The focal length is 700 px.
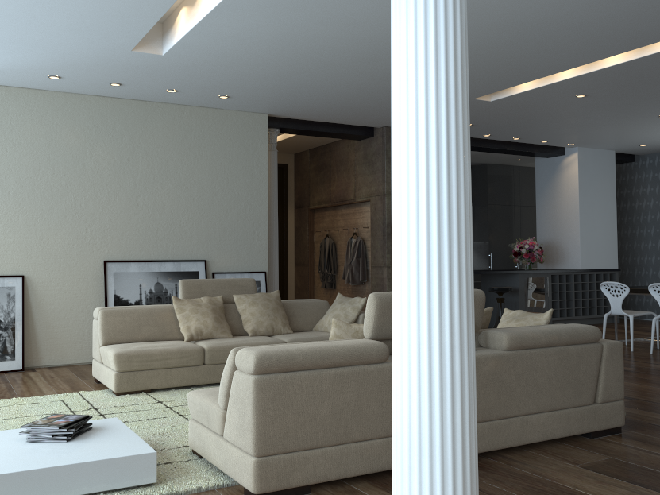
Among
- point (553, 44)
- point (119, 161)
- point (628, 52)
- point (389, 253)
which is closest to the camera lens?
point (553, 44)

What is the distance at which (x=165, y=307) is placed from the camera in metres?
6.77

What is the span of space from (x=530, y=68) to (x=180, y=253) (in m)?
4.46

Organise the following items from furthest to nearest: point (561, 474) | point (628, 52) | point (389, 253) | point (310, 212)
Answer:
point (310, 212) > point (389, 253) > point (628, 52) > point (561, 474)

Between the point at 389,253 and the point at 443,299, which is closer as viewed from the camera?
the point at 443,299

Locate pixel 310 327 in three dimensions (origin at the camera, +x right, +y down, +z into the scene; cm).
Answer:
(-20, 83, 731)

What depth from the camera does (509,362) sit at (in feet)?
13.2

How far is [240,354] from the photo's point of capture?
345cm

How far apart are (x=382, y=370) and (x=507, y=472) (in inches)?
34.3

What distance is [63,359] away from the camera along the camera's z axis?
7766mm

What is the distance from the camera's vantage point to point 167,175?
834 centimetres

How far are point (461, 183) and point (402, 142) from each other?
15cm

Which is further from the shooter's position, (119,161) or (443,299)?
(119,161)

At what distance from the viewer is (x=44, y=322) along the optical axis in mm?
7677

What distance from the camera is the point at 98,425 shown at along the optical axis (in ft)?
13.5

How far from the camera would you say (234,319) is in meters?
6.97

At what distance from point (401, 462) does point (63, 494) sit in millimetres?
2423

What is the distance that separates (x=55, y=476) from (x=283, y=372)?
1.14 meters

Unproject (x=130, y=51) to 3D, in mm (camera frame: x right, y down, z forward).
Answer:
(-1778, -1751, 6285)

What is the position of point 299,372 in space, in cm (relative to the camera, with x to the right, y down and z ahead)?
(-14, 60, 341)

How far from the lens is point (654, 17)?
211 inches

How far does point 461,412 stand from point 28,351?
7119 mm

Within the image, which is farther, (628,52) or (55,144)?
(55,144)
